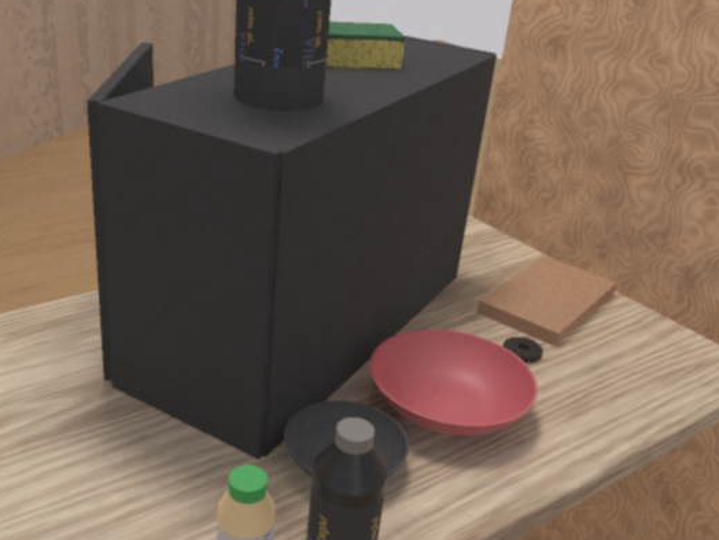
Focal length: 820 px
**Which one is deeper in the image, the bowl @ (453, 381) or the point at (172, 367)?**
bowl @ (453, 381)

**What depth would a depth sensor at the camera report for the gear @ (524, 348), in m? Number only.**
1.034

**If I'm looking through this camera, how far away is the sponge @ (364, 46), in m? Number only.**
0.913

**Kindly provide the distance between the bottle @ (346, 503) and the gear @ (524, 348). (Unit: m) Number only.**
0.455

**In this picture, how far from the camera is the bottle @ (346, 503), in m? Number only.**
0.642

